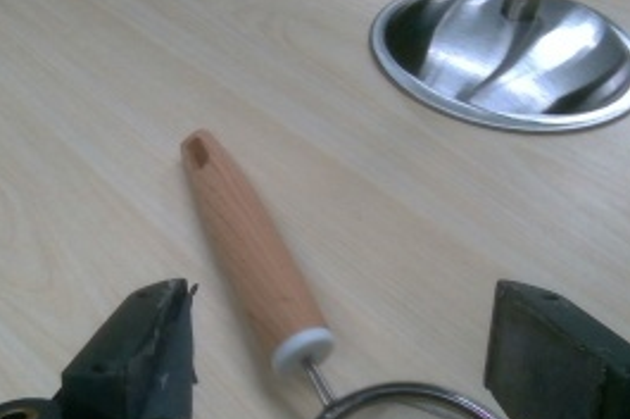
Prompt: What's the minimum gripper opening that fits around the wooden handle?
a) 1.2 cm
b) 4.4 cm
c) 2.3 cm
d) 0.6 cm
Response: c)

